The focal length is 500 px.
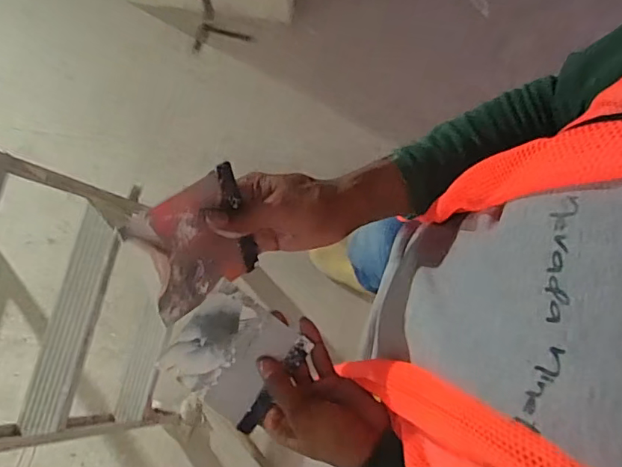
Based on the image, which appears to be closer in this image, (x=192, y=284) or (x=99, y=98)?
(x=192, y=284)

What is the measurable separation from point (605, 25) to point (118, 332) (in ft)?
6.248

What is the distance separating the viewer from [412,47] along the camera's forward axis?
66.84 inches

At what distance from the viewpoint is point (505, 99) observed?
1.564ft

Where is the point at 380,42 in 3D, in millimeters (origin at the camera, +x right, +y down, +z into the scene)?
(231, -632, 1665)

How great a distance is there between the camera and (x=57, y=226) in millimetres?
1479

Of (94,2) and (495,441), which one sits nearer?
(495,441)

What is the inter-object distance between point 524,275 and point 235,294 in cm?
25.8

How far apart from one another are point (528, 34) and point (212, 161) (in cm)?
117.7

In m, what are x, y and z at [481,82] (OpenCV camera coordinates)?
(0.599, -0.528, 1.764)

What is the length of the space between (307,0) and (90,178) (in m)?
0.864

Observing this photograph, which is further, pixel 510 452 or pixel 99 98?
pixel 99 98

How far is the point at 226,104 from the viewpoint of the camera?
161.7cm

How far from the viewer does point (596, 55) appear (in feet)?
1.300

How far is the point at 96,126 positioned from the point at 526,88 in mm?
1409

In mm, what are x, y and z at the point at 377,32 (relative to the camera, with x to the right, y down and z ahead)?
(219, -658, 1649)

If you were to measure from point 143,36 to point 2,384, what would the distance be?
1133mm

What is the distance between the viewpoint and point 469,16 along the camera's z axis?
170.8cm

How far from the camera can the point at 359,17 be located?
63.60 inches

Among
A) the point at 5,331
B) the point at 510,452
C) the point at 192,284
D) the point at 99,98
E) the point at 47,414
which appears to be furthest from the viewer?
the point at 99,98

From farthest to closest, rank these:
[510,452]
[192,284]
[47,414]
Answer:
[47,414] → [192,284] → [510,452]

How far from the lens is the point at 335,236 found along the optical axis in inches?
18.35

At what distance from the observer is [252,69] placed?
5.326ft
